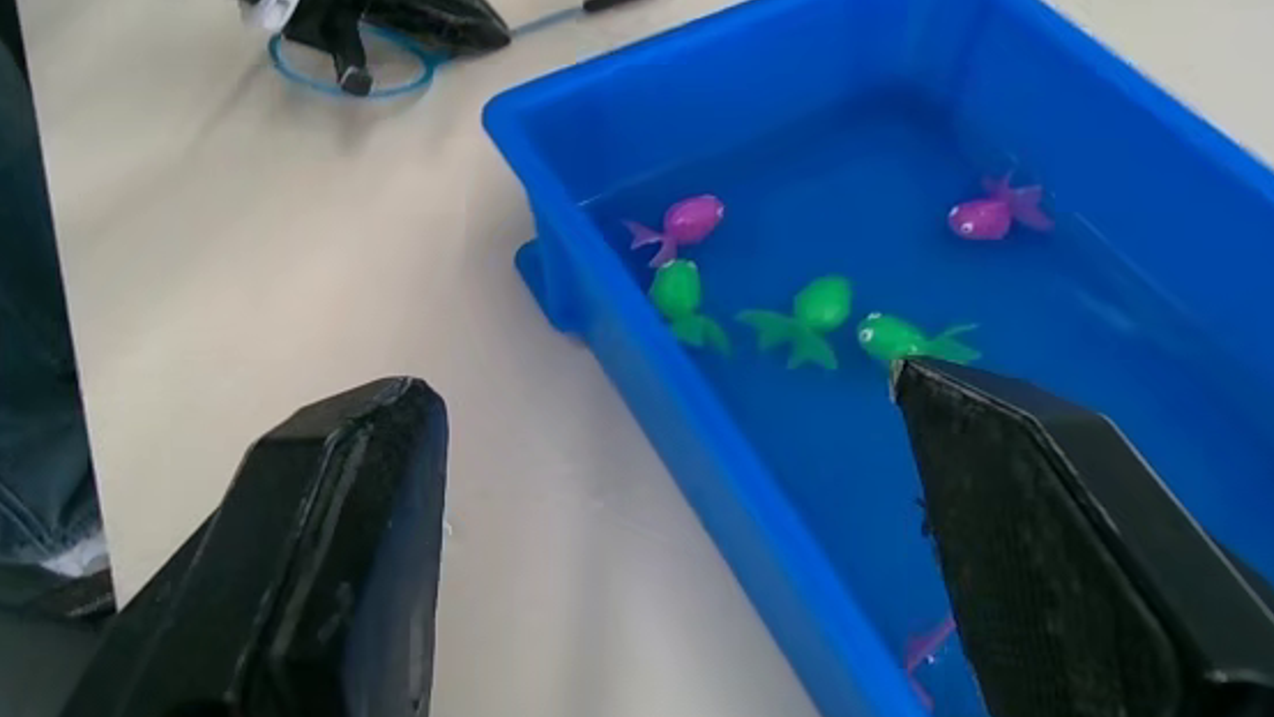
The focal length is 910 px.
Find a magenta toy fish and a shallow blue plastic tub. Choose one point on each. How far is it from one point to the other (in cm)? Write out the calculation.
Magenta toy fish: at (692, 217), depth ≈ 32.0 cm
Shallow blue plastic tub: at (846, 104), depth ≈ 35.1 cm
Difference across the image ≈ 7.9 cm
Depth difference = 35.1 - 32.0 = 3.1 cm
Straight-line distance = sqrt(difference across the image^2 + depth difference^2) = sqrt(7.9^2 + 3.1^2) = 8.5 cm
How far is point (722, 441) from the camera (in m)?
0.216
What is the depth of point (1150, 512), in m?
0.064
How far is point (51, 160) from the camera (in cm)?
39.5
